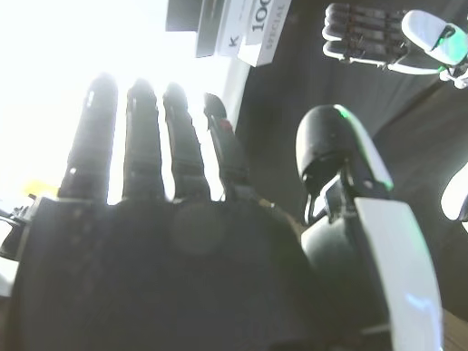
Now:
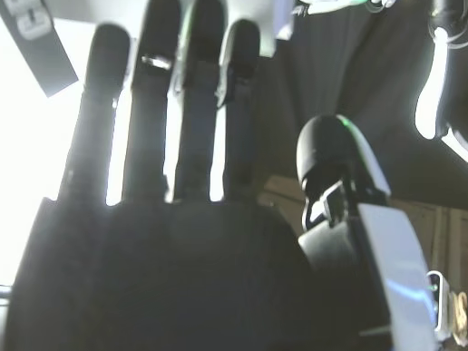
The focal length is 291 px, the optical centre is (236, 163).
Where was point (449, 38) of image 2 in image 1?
out of view
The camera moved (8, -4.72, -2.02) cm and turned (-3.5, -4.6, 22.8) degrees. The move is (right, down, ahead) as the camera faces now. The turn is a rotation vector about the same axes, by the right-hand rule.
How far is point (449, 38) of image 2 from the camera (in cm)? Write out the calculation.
Match in image 1: out of view, so can't triangulate
Estimated depth ≈ 41.7 cm
